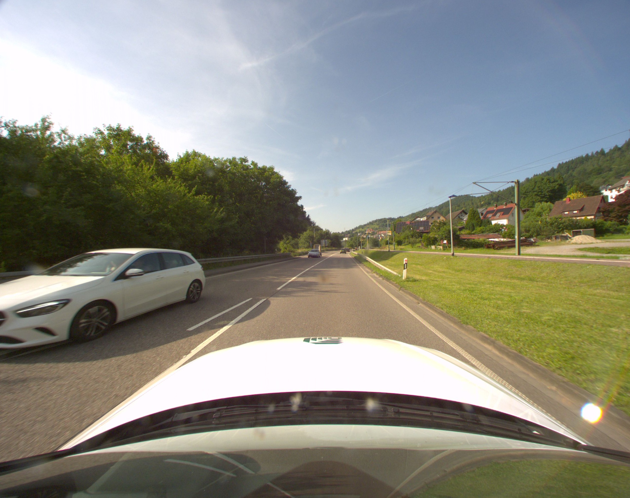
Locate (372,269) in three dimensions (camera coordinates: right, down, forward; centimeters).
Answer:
(364, 147, 1604)

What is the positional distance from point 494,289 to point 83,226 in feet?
47.9

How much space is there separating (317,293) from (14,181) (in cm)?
1108

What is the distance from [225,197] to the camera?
25.4 metres

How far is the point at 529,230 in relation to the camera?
44.9m

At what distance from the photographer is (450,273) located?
13.7 meters

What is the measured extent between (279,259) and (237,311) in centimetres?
2494

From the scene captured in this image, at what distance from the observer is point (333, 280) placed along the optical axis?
452 inches

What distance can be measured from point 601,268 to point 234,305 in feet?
42.5

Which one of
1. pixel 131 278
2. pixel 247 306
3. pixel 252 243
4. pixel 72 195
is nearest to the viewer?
pixel 131 278

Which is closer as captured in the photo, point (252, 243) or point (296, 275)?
point (296, 275)

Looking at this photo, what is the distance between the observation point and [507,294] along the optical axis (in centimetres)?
672

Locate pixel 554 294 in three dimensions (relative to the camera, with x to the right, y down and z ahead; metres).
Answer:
(6.93, 1.37, 6.94)

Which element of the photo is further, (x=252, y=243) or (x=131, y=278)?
(x=252, y=243)

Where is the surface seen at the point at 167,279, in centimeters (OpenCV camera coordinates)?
(-364, 76, 563)

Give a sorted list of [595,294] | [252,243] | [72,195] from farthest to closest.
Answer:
[252,243] > [72,195] > [595,294]

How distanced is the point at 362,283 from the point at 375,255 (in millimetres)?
25044

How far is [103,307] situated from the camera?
423cm

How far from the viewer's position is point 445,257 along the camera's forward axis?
18.3 m

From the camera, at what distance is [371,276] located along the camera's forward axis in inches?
526

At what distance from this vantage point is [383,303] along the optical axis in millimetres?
6700

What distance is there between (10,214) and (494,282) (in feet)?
55.9

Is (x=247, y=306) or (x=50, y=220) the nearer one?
(x=247, y=306)
